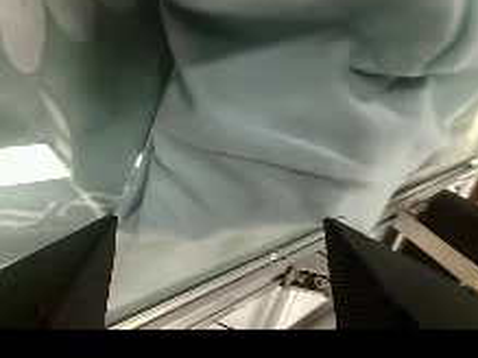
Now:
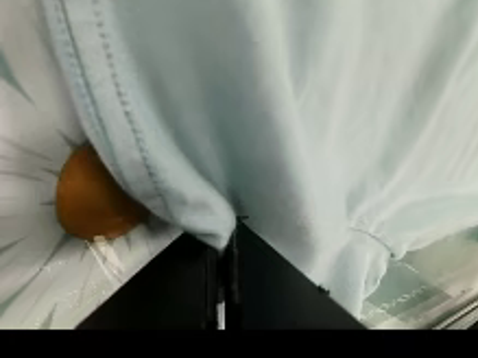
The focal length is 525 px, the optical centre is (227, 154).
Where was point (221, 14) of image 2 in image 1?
out of view
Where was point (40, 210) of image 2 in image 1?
out of view
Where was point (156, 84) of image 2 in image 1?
out of view
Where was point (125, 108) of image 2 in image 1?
out of view
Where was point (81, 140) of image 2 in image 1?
out of view
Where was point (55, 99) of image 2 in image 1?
out of view
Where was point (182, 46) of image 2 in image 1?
out of view
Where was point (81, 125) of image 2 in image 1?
out of view
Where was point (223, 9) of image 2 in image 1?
out of view
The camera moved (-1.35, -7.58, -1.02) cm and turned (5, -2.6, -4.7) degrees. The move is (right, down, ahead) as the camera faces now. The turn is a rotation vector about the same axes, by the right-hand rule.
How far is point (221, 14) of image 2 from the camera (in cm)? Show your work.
Same point in image 1: out of view, so can't triangulate
Depth by eye ≈ 14.1 cm
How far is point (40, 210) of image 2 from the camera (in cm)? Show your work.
Same point in image 1: out of view, so can't triangulate
Depth by eye ≈ 13.5 cm
